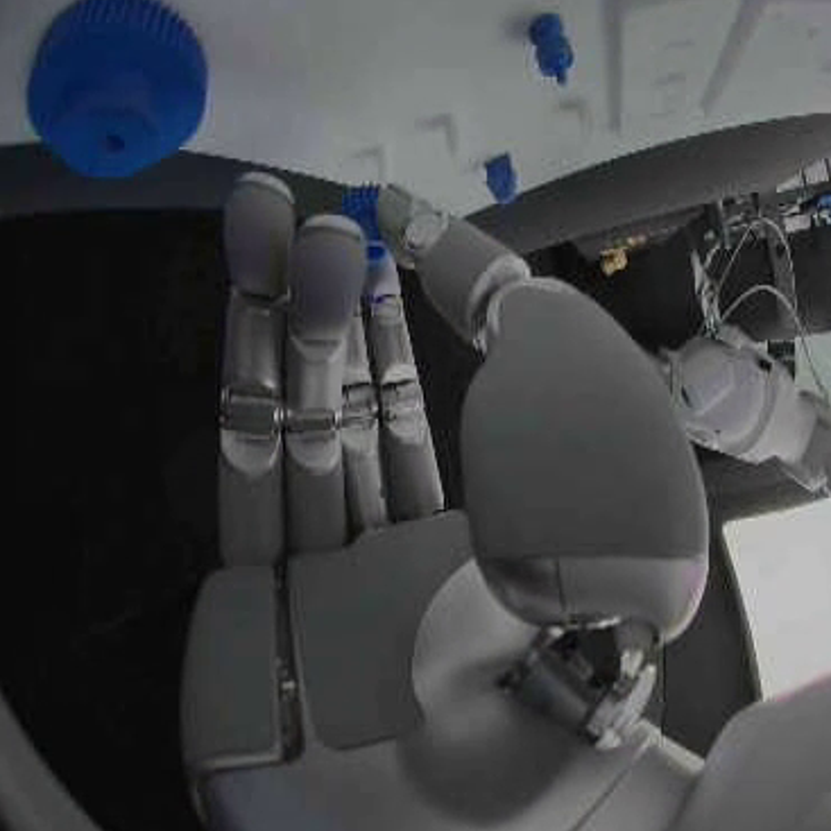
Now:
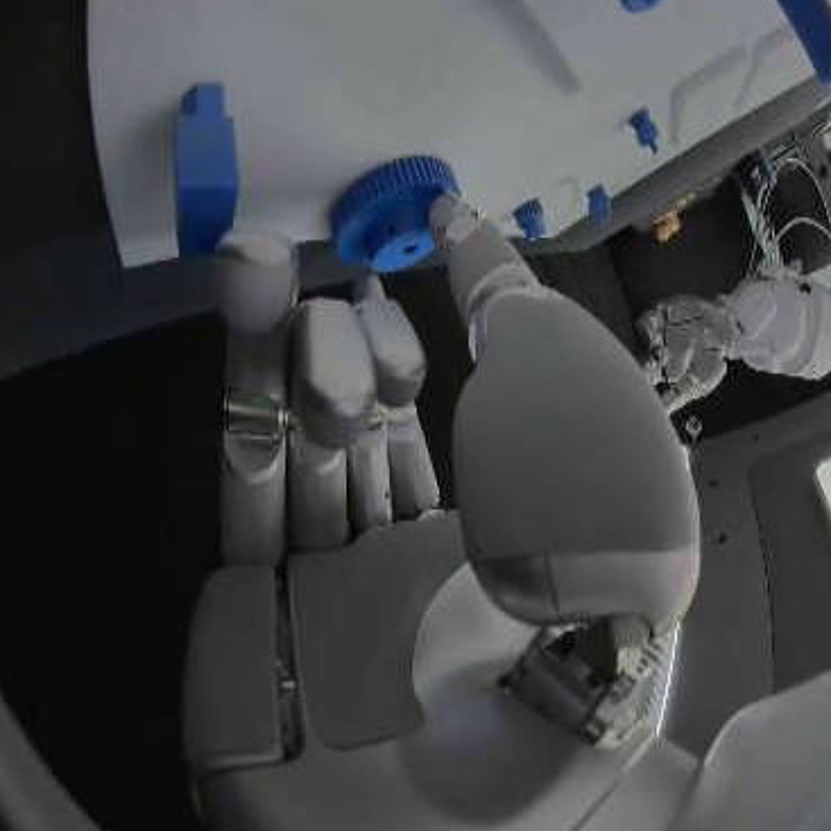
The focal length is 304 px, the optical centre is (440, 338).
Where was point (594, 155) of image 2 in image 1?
[475, 84]
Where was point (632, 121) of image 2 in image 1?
[534, 28]
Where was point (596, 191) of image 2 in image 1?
[498, 160]
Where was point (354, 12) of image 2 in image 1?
out of view
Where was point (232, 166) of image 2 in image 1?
moved
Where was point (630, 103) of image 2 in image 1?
out of view
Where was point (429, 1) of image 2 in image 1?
out of view
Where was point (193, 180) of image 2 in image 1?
moved
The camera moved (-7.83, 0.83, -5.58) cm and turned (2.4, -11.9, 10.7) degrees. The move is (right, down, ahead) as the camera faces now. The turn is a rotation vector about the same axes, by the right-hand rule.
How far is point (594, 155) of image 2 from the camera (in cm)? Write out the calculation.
Match in image 1: (475, 84)
Lens distortion: too large to triangulate
Estimated depth ≈ 17.2 cm
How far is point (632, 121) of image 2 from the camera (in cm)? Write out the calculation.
Match in image 1: (534, 28)
Lens distortion: too large to triangulate
Estimated depth ≈ 14.0 cm
